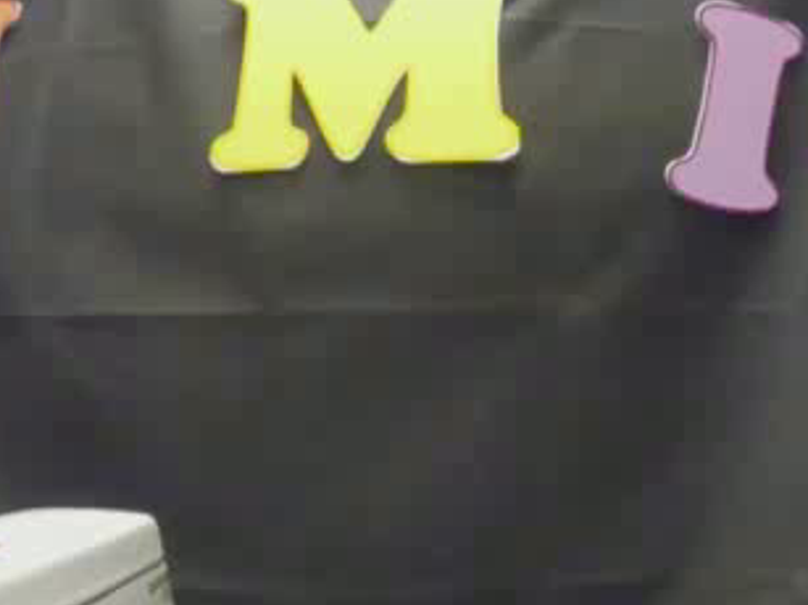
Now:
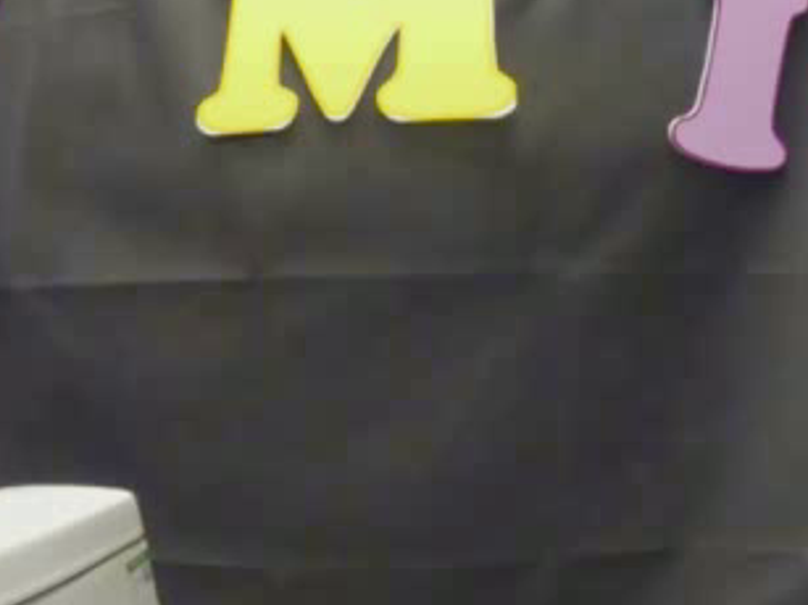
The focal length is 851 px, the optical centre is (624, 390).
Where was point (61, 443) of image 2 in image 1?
[70, 468]
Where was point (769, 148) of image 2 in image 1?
[762, 190]
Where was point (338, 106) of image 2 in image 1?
[347, 146]
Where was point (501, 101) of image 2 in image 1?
[505, 143]
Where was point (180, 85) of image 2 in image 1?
[193, 122]
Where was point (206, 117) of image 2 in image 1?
[219, 154]
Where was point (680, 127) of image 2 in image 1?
[676, 169]
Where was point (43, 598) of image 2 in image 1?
out of view
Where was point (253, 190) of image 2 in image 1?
[263, 226]
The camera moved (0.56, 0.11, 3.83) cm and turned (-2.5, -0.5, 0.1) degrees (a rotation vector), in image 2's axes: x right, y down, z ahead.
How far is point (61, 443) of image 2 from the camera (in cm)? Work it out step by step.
In image 1: (70, 468)
Lens distortion: too large to triangulate
Depth ≈ 93.5 cm
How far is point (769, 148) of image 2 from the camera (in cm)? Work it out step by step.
In image 1: (762, 190)
Lens distortion: too large to triangulate
Depth ≈ 102.3 cm
